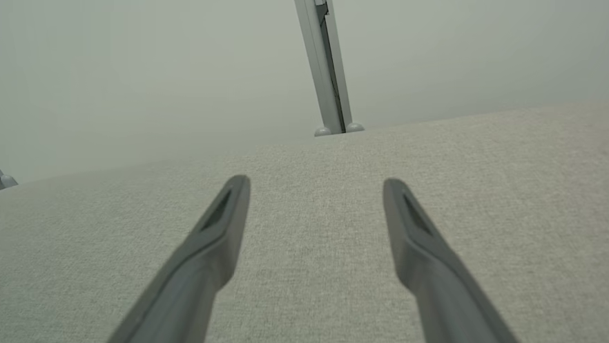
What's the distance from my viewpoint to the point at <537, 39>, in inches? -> 22.4 inches
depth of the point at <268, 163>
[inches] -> 15.9 inches
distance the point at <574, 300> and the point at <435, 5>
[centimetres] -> 54.6 centimetres
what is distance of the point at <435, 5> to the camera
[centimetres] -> 57.7 centimetres
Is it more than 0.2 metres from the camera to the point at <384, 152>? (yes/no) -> Yes
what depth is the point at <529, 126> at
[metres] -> 0.347 metres
